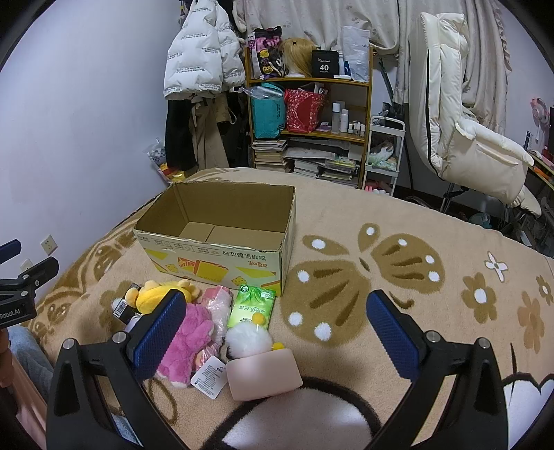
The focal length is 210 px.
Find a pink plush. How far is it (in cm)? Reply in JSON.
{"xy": [189, 343], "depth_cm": 21.3}
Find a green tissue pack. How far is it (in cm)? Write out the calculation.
Pixel: (253, 305)
Endpoints: (232, 305), (271, 315)
Apparent span = sqrt((271 - 232)**2 + (315 - 305)**2) = 40 px
Actual span ~ 5.4 cm
Depth = focal length * actual span / apparent span = 210 * 5.4 / 40 = 28.4 cm
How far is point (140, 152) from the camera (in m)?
1.083
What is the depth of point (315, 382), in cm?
21.4
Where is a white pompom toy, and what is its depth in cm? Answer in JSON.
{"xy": [249, 341], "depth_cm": 22.6}
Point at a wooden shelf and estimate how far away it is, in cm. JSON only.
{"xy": [340, 136], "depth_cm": 106.5}
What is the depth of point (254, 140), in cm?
120.4
